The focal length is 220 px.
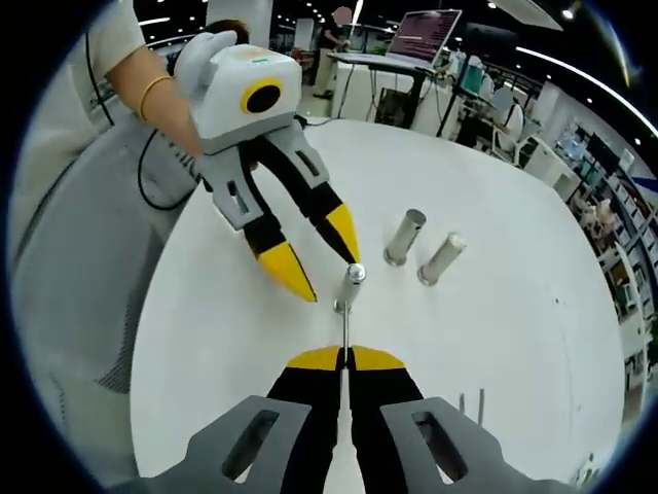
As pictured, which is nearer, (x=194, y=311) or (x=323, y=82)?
(x=194, y=311)

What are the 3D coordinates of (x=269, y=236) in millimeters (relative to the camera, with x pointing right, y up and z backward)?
(-45, 10, -135)

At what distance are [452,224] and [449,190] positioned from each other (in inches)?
3.54

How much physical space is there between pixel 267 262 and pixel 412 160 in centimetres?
35.8

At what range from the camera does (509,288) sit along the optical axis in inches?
8.97

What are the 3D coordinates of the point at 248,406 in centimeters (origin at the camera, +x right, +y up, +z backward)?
(-2.8, -4.7, -5.0)

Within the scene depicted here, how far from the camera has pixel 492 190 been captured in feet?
1.229

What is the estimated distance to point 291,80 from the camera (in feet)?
0.316

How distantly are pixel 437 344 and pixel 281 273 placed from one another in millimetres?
156

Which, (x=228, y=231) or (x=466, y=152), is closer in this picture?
(x=228, y=231)

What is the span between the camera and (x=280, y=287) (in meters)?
0.195

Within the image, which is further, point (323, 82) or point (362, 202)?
point (323, 82)

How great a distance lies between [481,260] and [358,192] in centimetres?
19.4

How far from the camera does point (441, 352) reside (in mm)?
174

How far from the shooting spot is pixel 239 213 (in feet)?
0.421

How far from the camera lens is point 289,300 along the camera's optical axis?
0.189m

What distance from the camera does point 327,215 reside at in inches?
6.13
